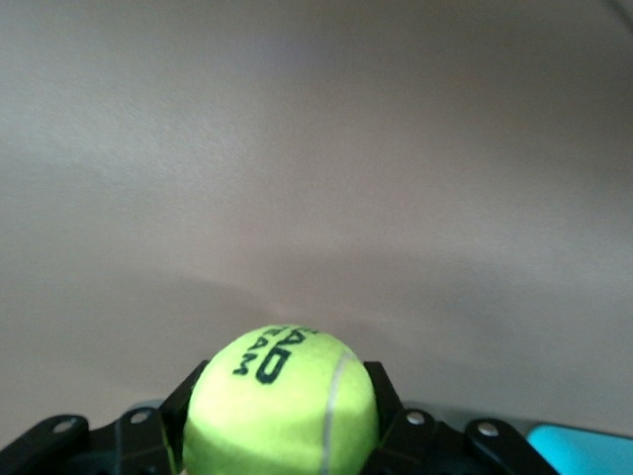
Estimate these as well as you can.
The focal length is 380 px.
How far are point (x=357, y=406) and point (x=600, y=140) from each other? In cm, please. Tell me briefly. 19.2 centimeters
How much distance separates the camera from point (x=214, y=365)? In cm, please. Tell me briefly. Looks like 12.1 centimeters.
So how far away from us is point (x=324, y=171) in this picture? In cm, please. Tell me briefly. Somewhere near 19.3 centimeters.
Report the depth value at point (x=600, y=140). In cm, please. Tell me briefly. That's 20.0 centimeters.
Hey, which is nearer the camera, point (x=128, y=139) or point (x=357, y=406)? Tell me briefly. Should be point (x=357, y=406).
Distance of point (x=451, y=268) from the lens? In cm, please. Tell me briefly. Roughly 19.9 centimeters from the viewpoint.
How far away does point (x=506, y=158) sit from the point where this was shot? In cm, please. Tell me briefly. I'd say 19.8 centimeters.
